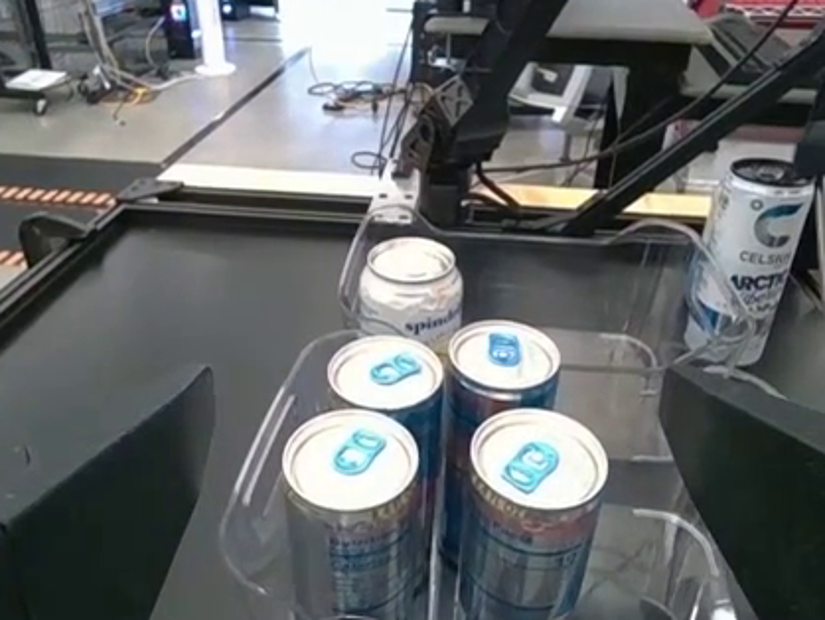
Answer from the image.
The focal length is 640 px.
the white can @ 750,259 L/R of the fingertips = right
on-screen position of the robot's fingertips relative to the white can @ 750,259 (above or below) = below
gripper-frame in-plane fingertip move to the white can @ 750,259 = right 24.7 centimetres / down 8.5 centimetres
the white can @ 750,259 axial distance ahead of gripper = 34.2 centimetres
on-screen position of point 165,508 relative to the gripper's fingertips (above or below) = below
